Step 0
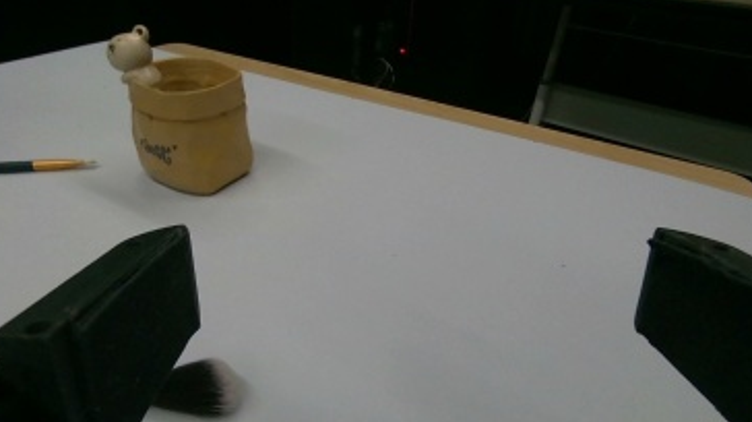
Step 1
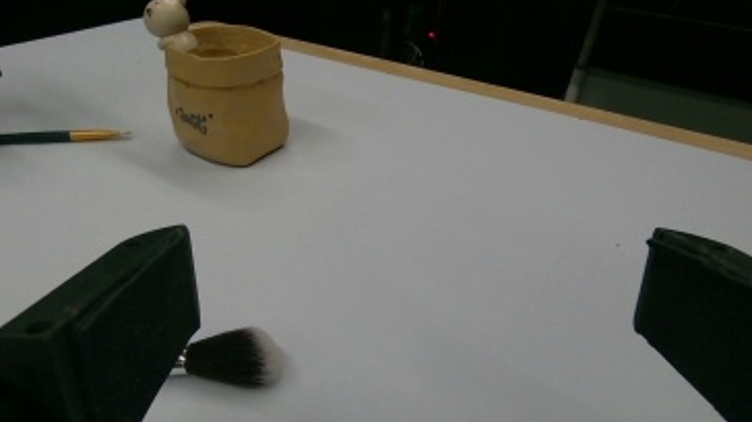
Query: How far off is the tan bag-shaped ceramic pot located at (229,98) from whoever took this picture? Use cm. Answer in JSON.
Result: {"result_cm": 28.5}
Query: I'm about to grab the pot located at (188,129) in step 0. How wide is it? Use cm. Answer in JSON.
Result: {"result_cm": 7.9}
